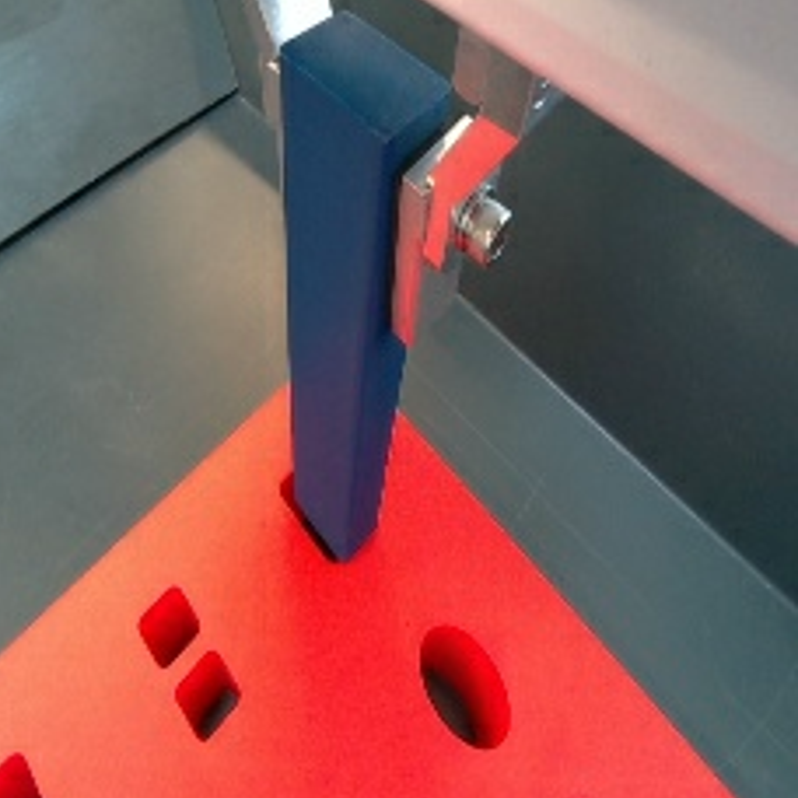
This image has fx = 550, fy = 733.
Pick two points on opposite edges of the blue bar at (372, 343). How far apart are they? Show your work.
Actual span ≈ 14.5 cm
Edges: (364, 25), (377, 522)
Apparent span = sqrt((377 - 364)^2 + (522 - 25)^2) = 497 px
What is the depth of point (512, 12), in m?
0.071
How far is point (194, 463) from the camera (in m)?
0.291
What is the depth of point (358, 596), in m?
0.215
